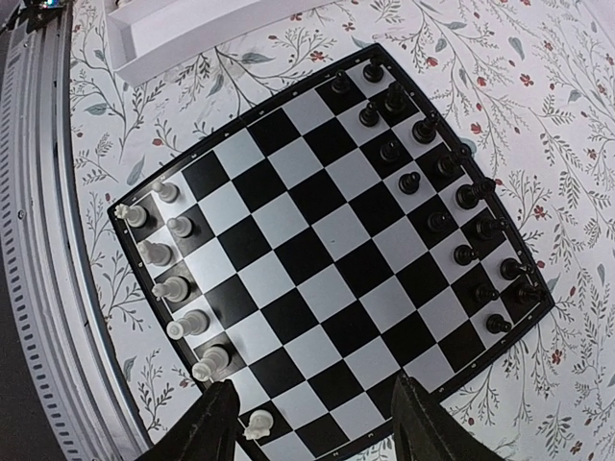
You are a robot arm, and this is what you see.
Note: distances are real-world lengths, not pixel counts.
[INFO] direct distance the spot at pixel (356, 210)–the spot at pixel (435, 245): 6.6 cm.
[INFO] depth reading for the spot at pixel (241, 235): 23.9 cm.
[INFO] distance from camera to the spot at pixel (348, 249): 23.4 cm.
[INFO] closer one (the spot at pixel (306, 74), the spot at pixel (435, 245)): The spot at pixel (435, 245).
